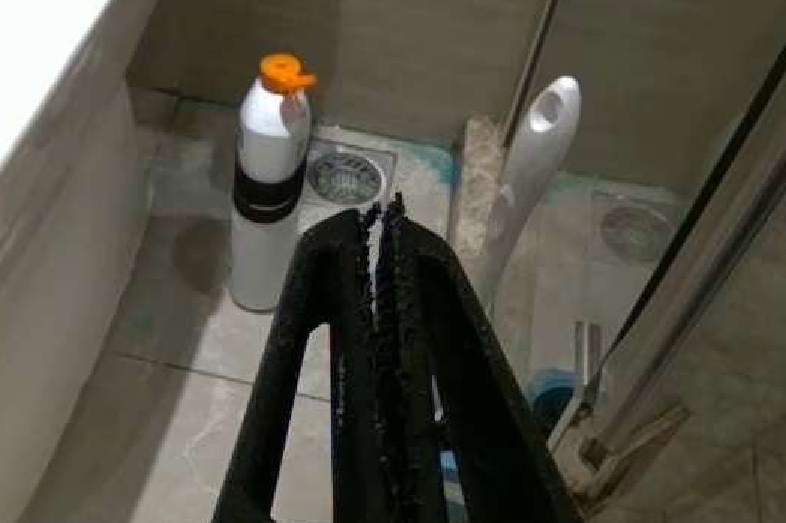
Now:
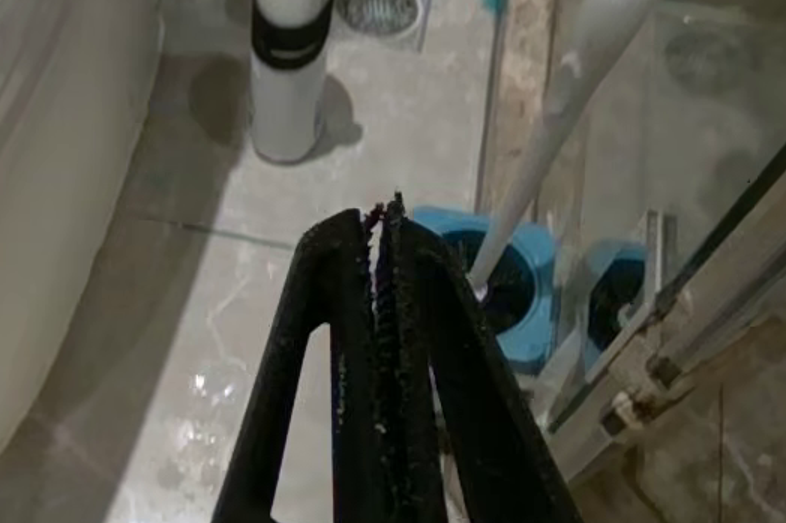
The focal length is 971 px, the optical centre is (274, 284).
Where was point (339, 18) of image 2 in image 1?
[310, 188]
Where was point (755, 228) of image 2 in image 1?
[655, 313]
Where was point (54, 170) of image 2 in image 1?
[53, 301]
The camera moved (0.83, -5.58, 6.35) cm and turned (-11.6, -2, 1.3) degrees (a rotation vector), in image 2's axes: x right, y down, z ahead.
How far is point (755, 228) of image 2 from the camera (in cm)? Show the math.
Same point in image 1: (655, 313)
Lens distortion: small
Corrected for the turn = (655, 313) rotated by (11.6, 2, -1.3) degrees = (699, 104)
Disparity in y = 104 - 228 = -124 px
Pixels from centre = 104 - 284 = -180 px
Depth = (focal length * move down - pixels from centre * move ahead) / disparity = (971 * (-5.58) - (-180) * 6.35) / (-124) = (-5418.18 - (-1143)) / (-124) = -4275.18 / (-124) = 34.5 cm
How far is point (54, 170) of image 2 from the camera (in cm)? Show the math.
Same point in image 1: (53, 301)
Lens distortion: small
Corrected for the turn = (53, 301) rotated by (11.6, 2, -1.3) degrees = (83, 108)
Disparity in y = 108 - 170 = -62 px
Pixels from centre = 108 - 284 = -176 px
Depth = (focal length * move down - pixels from centre * move ahead) / disparity = (971 * (-5.58) - (-176) * 6.35) / (-62) = (-5418.18 - (-1117.6)) / (-62) = -4300.58 / (-62) = 69.4 cm
